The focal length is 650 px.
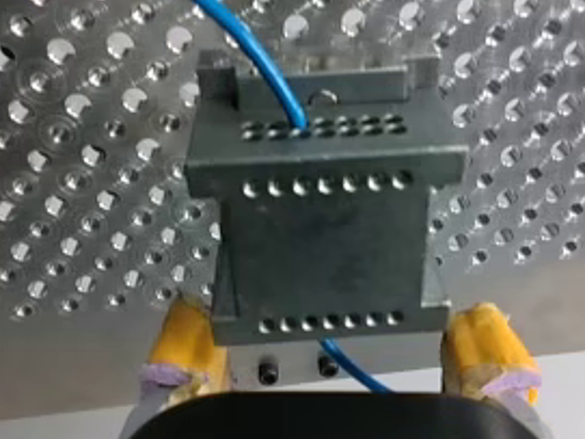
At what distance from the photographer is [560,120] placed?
0.25 metres

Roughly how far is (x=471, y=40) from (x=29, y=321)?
8.54 inches

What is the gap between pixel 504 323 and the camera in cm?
12.2

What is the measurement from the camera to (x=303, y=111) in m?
0.11

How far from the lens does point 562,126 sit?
24.8cm

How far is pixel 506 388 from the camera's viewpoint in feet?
0.36

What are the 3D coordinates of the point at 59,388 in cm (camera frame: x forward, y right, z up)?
(31.5, -11.0, -8.0)

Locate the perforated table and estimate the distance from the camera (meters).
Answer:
(568, 111), 0.244 meters

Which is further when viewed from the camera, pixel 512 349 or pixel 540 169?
pixel 540 169

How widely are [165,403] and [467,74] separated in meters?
0.17

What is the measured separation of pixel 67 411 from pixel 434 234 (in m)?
0.20

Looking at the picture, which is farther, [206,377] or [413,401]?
[206,377]

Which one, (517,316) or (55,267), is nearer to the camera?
(55,267)

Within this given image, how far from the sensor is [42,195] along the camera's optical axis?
0.841 ft

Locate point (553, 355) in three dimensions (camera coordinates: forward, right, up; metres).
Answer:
(0.319, 0.131, -0.068)

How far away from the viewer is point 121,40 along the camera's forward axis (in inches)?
8.84

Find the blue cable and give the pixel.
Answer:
(229, 29)

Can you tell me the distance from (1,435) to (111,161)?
0.564ft

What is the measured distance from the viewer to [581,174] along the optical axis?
26.0cm

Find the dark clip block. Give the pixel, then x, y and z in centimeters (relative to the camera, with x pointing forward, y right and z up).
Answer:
(327, 234), at (10.0, 0.5, -0.2)
